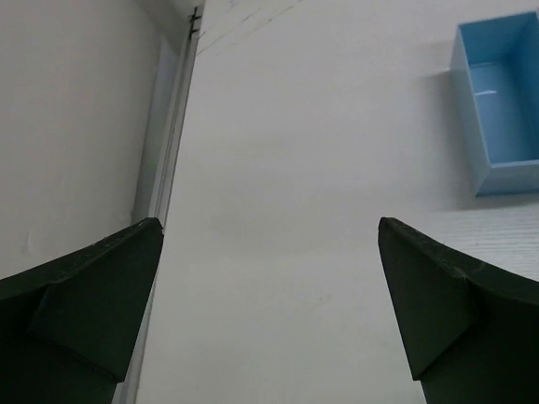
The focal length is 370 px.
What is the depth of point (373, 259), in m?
0.375
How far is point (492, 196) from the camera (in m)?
0.367
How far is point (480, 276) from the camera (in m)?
0.083
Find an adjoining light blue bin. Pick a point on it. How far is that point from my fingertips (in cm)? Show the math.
Where the fingertips would meet: pixel (267, 225), depth ≈ 14.9 cm
Adjoining light blue bin: pixel (518, 123), depth ≈ 38.6 cm
Forward = object depth - fingertip depth = 38.6 - 14.9 = 23.7 cm
Right of the fingertips ≈ 25.8 cm
Down from the fingertips ≈ -8.2 cm
Total distance = √(forward² + right² + down²) = √(23.7² + 25.8² + (-8.2)²) = 36.0 cm
